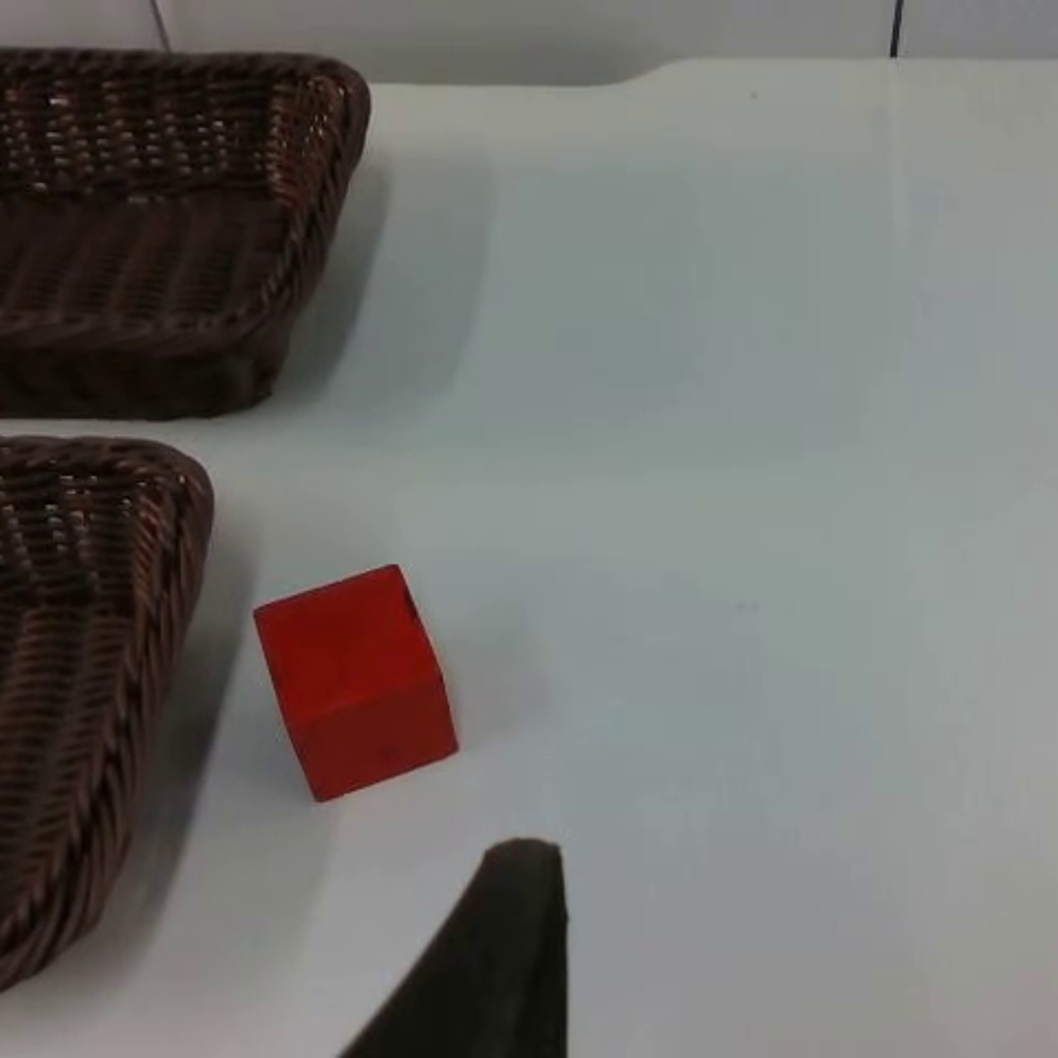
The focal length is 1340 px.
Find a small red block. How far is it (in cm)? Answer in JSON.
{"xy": [349, 651], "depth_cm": 41.6}
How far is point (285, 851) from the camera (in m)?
0.43
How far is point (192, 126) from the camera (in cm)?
61.4
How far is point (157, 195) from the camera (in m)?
0.63
